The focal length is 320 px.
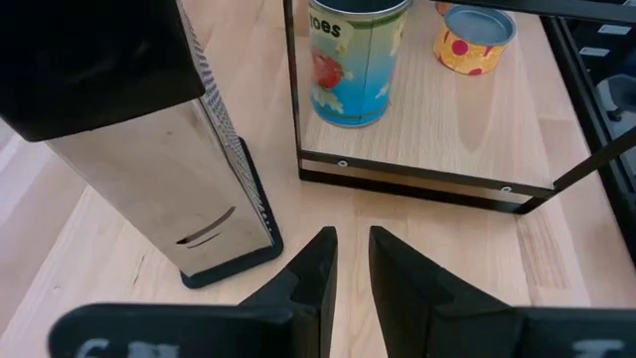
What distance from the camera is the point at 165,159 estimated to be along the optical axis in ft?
0.41

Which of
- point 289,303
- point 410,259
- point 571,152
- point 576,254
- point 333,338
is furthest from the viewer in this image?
point 571,152

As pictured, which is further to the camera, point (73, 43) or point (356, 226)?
point (356, 226)

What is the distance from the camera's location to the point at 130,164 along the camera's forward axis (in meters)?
0.12

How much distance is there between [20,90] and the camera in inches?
3.28

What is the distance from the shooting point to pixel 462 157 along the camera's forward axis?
0.839ft

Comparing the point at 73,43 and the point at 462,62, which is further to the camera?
the point at 462,62

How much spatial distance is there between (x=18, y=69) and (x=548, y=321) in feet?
0.39

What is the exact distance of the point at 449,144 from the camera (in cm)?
26.2

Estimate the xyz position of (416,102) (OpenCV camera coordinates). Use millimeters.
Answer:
(85, -70, 283)

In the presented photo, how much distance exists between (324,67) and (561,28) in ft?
1.28

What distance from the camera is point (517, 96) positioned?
29.1 cm

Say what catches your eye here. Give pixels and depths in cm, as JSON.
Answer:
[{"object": "perforated metal box", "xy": [149, 149], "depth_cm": 11.6}]

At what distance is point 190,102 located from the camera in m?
0.11

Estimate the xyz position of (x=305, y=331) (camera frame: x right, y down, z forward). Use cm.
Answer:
(-0.2, 2.0, 4.2)

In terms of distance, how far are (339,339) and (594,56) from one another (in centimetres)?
67.8

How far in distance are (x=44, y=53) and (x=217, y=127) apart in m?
0.06

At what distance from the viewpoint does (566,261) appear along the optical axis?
0.26m
